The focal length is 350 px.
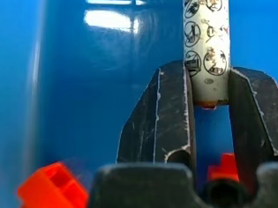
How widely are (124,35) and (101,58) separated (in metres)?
0.010

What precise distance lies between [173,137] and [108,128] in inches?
1.78

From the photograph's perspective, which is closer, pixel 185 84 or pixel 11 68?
pixel 185 84

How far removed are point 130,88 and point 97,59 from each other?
15 millimetres

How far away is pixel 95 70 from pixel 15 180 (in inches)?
1.62

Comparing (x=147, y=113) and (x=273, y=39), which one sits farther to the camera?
(x=273, y=39)

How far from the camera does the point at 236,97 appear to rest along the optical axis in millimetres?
98

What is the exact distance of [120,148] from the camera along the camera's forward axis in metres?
0.077

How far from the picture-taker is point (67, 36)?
0.117 metres

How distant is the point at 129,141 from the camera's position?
7.6 centimetres

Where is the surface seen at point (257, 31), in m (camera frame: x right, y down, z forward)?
(0.037, -0.023, 0.105)

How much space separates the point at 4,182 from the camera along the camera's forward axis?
11.4cm

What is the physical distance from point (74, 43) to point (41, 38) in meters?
0.012

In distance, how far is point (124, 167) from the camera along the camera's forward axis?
6.4cm

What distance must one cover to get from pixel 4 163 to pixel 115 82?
1.65 inches

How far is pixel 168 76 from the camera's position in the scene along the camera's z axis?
0.101 metres

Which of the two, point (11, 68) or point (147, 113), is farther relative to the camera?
point (11, 68)

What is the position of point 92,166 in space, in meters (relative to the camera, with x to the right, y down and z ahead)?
(-0.014, 0.019, 0.111)

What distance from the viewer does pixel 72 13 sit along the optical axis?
11.7 cm

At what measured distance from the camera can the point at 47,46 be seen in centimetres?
11.8

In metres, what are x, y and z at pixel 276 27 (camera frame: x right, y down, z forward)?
(0.044, -0.024, 0.106)
